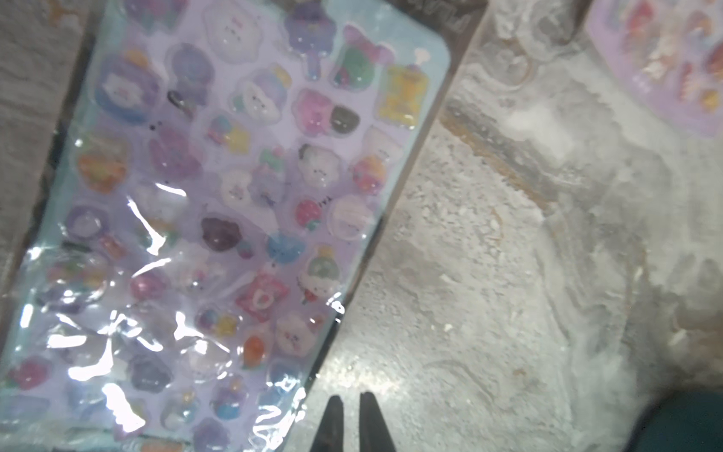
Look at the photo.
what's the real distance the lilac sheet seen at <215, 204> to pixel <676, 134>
201 millimetres.

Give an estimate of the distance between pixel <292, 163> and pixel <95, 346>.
83 millimetres.

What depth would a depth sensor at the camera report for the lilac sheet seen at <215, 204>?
89 millimetres.

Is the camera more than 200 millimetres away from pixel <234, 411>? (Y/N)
N.

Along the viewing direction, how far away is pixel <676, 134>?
141 millimetres.

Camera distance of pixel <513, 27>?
108 millimetres.

